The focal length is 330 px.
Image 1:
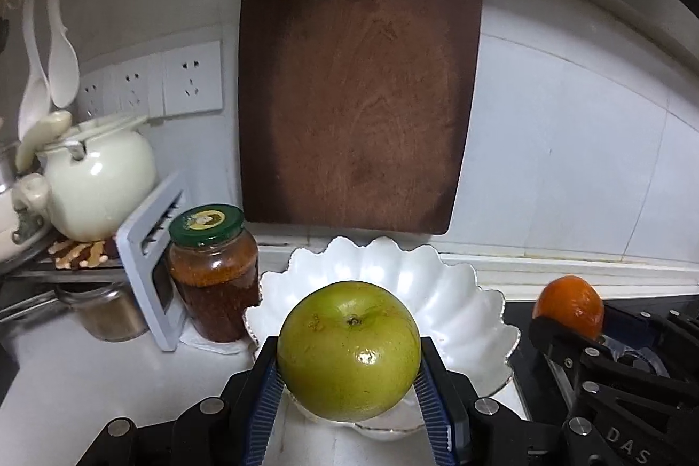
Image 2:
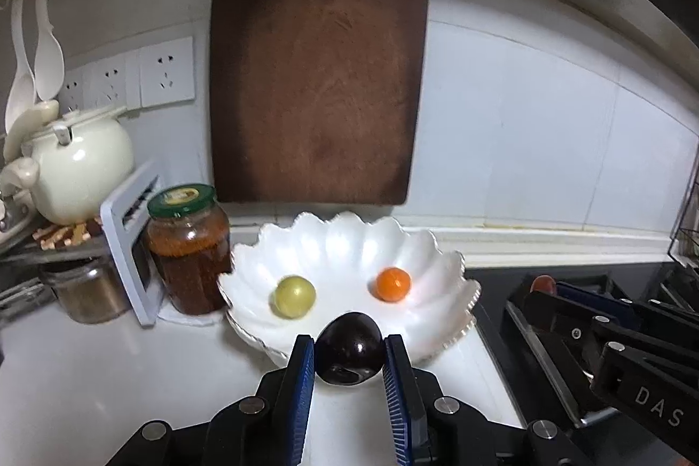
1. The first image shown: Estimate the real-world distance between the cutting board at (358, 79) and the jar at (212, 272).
In the real scene, the cutting board at (358, 79) and the jar at (212, 272) are separated by 25.1 centimeters, point to point.
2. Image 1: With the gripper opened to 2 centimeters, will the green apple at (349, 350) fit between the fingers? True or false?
False
